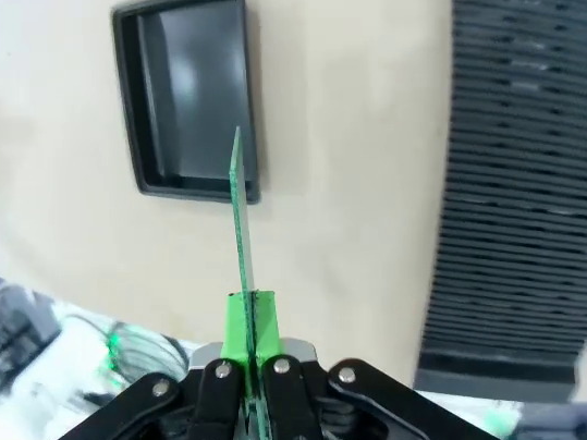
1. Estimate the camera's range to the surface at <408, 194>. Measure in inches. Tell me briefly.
About 12.9 in.
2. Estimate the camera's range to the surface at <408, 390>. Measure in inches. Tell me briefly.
About 3.8 in.
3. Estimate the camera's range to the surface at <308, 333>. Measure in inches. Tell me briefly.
About 16.9 in.
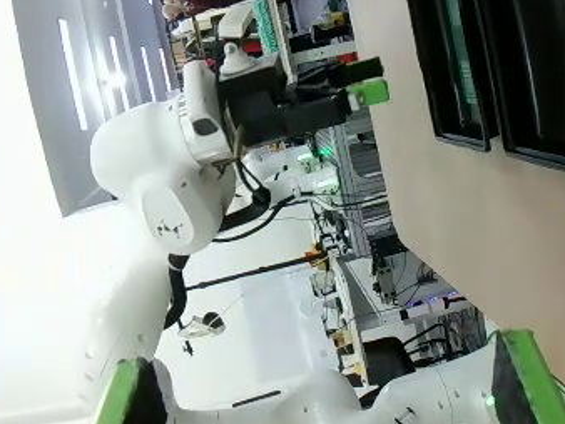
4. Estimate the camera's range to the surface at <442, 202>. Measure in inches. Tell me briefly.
About 30.2 in.
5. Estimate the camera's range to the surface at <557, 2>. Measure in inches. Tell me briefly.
About 14.5 in.
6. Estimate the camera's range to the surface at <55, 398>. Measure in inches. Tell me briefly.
About 170.3 in.
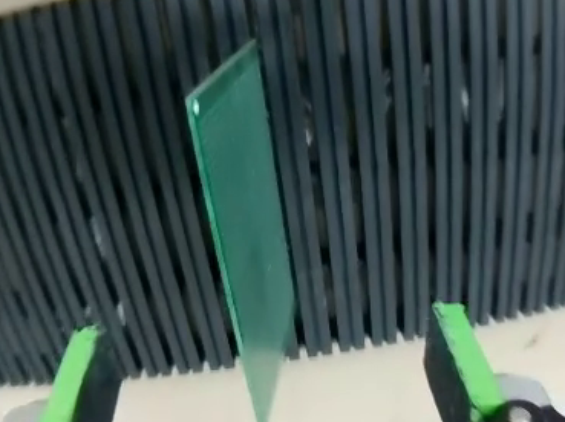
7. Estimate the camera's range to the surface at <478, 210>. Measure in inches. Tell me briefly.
About 9.0 in.
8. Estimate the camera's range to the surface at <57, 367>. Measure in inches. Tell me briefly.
About 10.0 in.
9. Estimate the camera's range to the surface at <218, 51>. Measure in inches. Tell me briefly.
About 7.7 in.
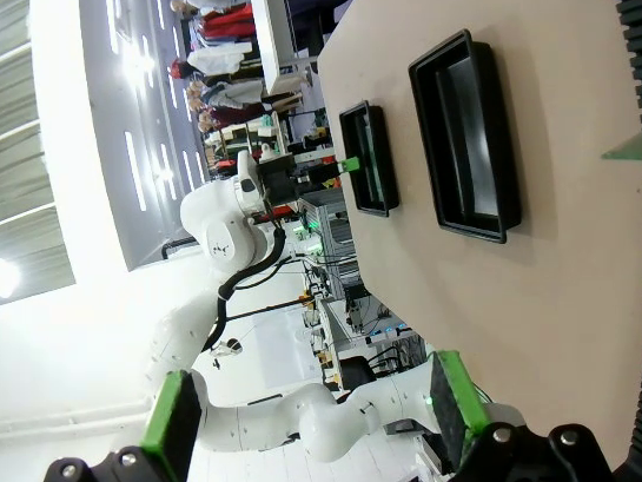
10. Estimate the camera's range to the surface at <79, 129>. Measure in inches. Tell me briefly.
About 140.4 in.
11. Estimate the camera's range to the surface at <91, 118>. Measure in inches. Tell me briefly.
About 141.7 in.
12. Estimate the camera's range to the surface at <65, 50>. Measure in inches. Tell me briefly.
About 133.5 in.
